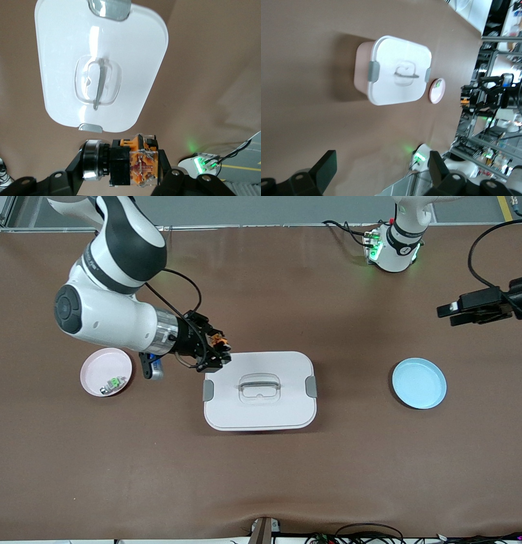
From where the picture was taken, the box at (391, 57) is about 54.1 centimeters away.
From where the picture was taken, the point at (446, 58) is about 111.3 centimeters away.
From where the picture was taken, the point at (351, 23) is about 56.4 centimeters away.
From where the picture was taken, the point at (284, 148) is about 52.5 centimeters away.
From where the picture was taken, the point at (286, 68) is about 46.6 centimeters away.
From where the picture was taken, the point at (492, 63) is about 202.7 centimeters away.
